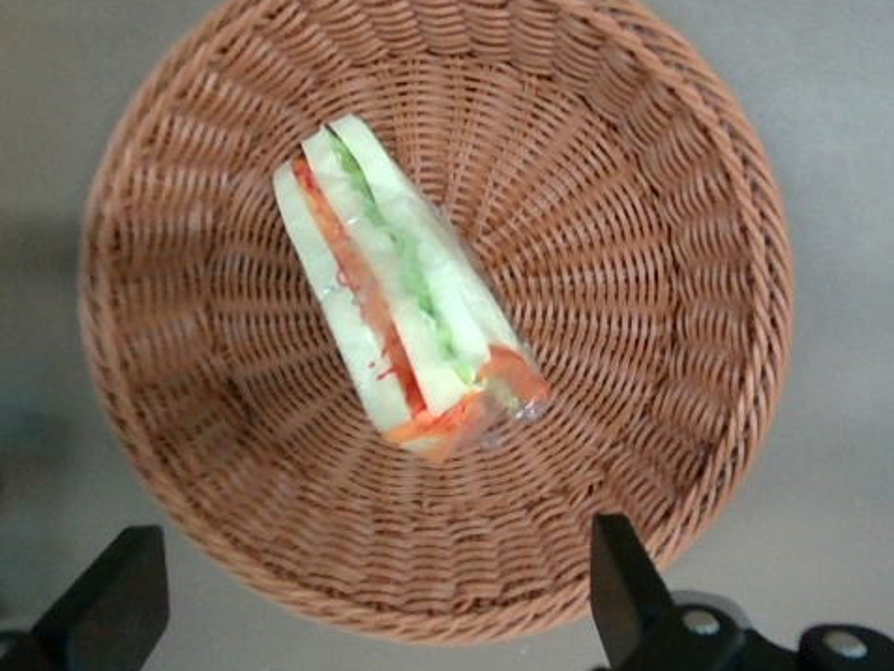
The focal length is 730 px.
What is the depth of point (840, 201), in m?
0.337
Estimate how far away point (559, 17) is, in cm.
28.2
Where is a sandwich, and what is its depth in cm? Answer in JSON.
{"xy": [407, 293], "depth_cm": 24.5}
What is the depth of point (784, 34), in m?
0.327
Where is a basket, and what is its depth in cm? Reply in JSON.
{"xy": [632, 257], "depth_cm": 33.0}
